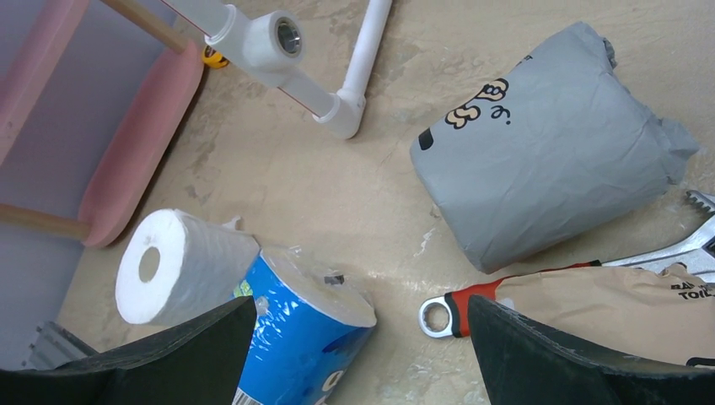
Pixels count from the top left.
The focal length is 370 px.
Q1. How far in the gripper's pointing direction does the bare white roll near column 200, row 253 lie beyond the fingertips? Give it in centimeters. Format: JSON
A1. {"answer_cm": 14.3}

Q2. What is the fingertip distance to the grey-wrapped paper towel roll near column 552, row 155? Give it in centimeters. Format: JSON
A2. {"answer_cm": 13.0}

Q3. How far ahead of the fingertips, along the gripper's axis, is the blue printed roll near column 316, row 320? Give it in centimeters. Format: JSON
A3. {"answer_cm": 4.6}

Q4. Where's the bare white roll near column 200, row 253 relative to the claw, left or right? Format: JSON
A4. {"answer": "left"}

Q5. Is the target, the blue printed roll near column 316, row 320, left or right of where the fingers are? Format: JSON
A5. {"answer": "left"}

